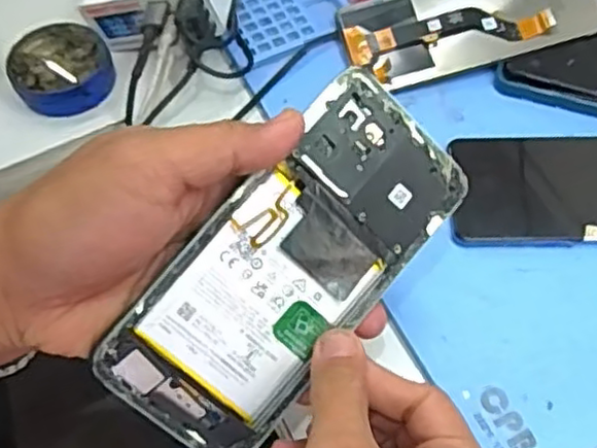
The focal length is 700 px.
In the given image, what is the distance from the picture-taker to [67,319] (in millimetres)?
275

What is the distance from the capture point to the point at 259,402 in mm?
293

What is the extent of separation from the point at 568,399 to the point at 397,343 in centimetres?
9.3

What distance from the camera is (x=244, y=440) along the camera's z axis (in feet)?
0.947

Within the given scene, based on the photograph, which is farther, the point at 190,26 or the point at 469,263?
the point at 190,26

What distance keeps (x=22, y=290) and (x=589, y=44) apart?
1.192 feet

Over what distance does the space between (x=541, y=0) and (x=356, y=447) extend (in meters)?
0.340

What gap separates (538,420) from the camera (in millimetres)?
335

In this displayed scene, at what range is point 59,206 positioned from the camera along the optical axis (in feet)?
0.796

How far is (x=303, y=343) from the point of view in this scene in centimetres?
29.7

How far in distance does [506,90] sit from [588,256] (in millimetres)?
125

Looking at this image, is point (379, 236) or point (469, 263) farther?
point (469, 263)

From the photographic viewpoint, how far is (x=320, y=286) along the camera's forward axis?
0.975 ft

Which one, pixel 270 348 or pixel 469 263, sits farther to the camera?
pixel 469 263

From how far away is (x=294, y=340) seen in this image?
296 mm

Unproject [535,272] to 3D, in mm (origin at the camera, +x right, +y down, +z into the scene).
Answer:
(133, 27, 381)

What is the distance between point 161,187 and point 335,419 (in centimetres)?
10.2

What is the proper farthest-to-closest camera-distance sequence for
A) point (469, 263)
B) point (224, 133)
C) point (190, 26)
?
point (190, 26)
point (469, 263)
point (224, 133)

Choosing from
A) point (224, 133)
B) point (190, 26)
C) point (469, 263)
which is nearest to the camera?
point (224, 133)

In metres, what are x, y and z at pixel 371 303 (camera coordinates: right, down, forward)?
(0.032, 0.035, 0.302)

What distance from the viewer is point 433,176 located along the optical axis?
306 mm

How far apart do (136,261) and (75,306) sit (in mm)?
33

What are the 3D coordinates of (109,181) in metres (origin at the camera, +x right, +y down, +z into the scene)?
(-0.062, -0.013, 0.245)
